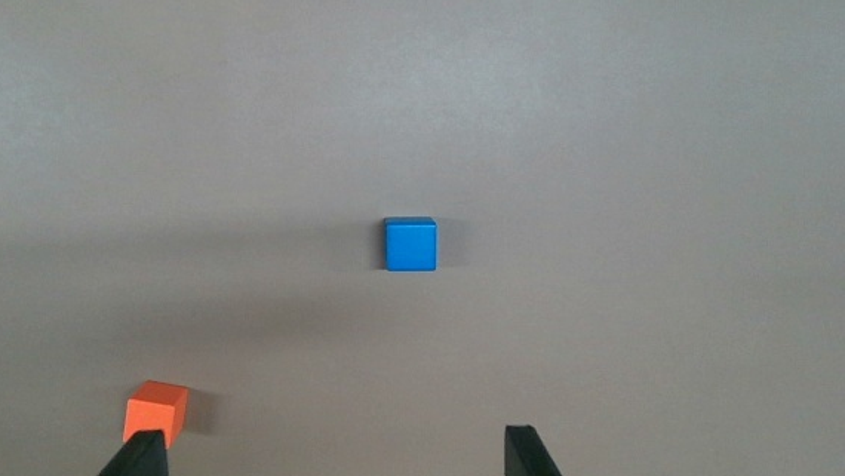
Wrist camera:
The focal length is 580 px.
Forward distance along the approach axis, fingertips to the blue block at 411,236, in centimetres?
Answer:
41.1 cm
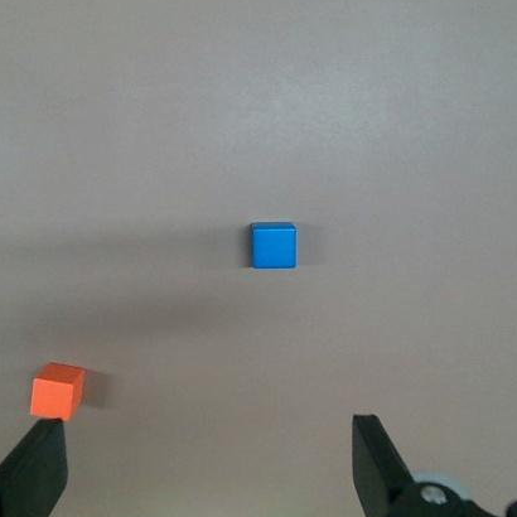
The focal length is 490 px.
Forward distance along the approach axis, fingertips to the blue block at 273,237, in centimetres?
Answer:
40.7 cm
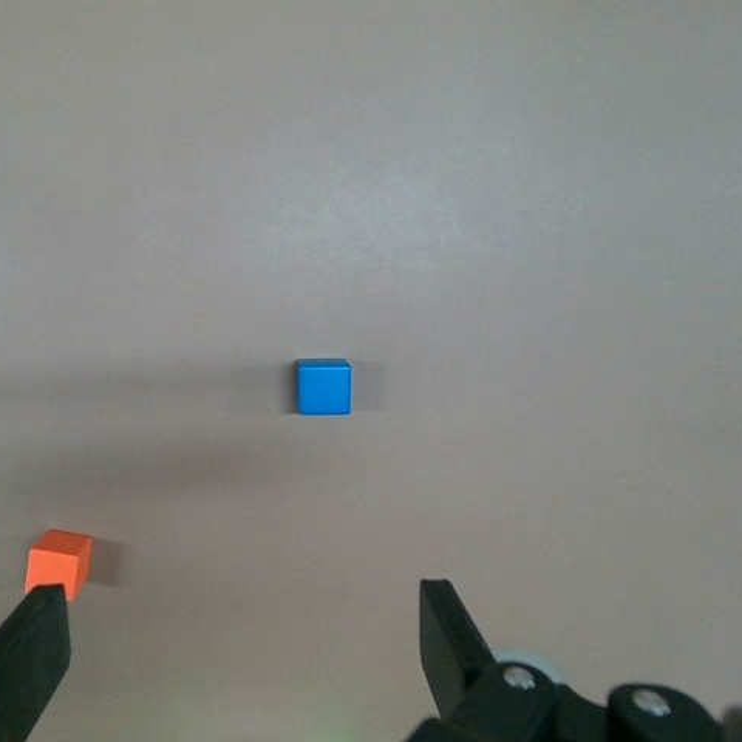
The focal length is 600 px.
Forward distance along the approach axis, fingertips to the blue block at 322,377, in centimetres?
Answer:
41.0 cm
